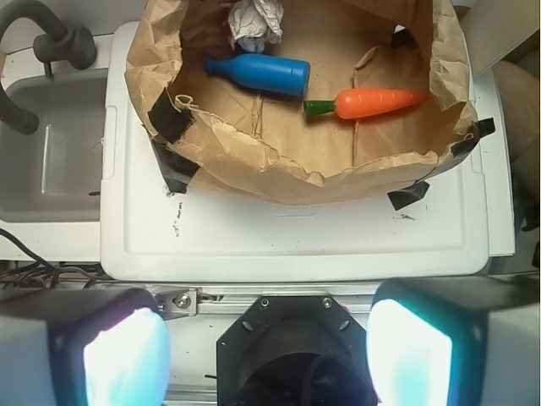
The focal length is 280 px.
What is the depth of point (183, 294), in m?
0.28
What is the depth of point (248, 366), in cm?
22.8
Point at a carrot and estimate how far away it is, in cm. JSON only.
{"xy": [376, 104], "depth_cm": 27.1}
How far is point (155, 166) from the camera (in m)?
0.30
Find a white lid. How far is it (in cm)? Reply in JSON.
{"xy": [287, 241], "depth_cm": 28.7}
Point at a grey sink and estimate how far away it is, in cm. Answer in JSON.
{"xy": [51, 152], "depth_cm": 37.0}
